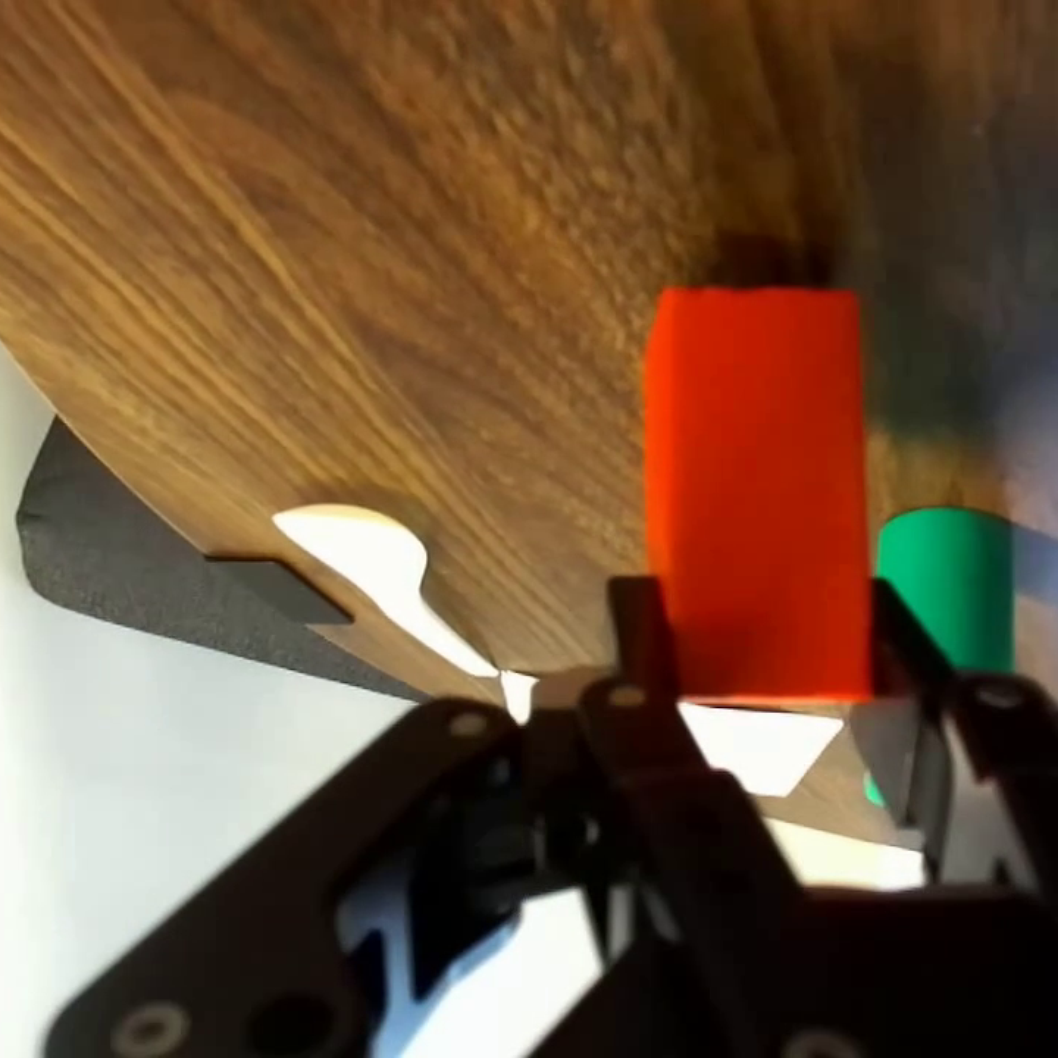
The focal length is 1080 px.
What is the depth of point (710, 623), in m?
0.156
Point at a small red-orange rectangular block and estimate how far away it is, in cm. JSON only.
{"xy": [751, 362], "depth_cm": 16.0}
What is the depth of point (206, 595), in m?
1.423
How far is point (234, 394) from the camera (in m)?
0.241
